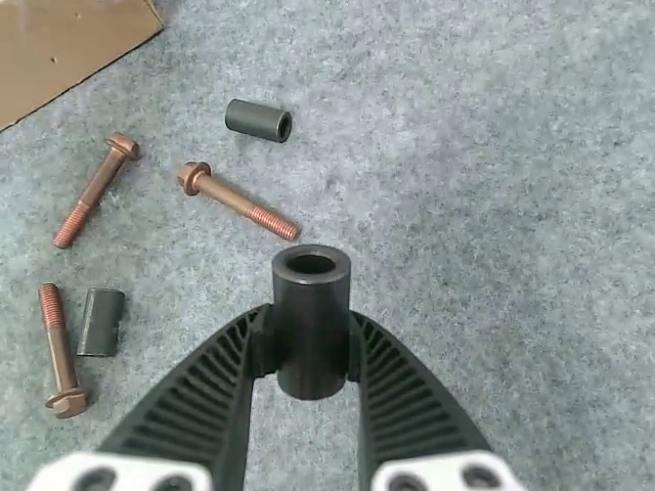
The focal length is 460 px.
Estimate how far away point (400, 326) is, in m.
0.227
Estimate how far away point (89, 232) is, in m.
0.271
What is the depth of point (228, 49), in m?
0.295
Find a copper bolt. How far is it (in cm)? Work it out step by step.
Location: (124, 148)
Opposite edges: (54, 237), (130, 139)
Size in the image = √((130 - 54)² + (237 - 139)²) = 124 px
True size ≈ 7.2 cm
Distance from the camera = focal length · true size / size in the image = 460 · 7.2 / 124 = 26.7 cm
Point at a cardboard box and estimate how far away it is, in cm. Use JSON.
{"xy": [55, 41], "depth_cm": 27.4}
